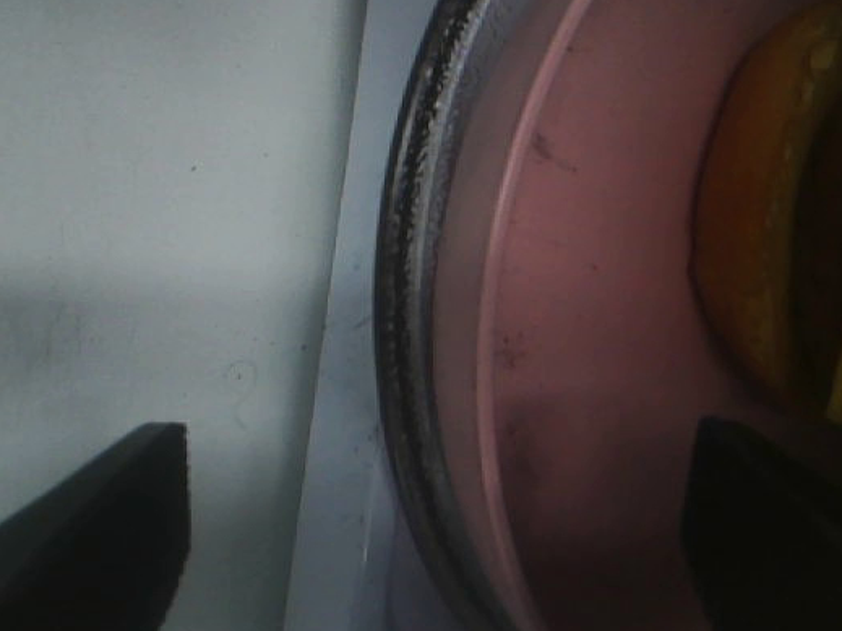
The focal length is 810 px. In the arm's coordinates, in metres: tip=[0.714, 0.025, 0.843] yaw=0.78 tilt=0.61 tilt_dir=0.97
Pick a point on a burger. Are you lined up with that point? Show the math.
Burger: pixel (824, 257)
Going straight down, the gripper lands at: (218, 325)
Offset right in the image ≈ 0.111 m
Offset up in the image ≈ 0.018 m
Image right, in the arm's axes = (cos(yaw), sin(yaw)) = (cos(0.78), sin(0.78)) = (0.711, 0.703)
Image up, in the arm's axes = (-sin(yaw), cos(yaw)) = (-0.703, 0.711)
Move = offset right × image right + offset up × image up = 0.111 × (0.711, 0.703) + 0.018 × (-0.703, 0.711) = (0.066, 0.091) m
Target = tip + move = (0.714, 0.025) + (0.066, 0.091) = (0.780, 0.116) m
Length of the move = √(0.066² + 0.091²) = 0.112 m
Lined up (within 0.02 m)? 0.112 ≥ 0.02, so no
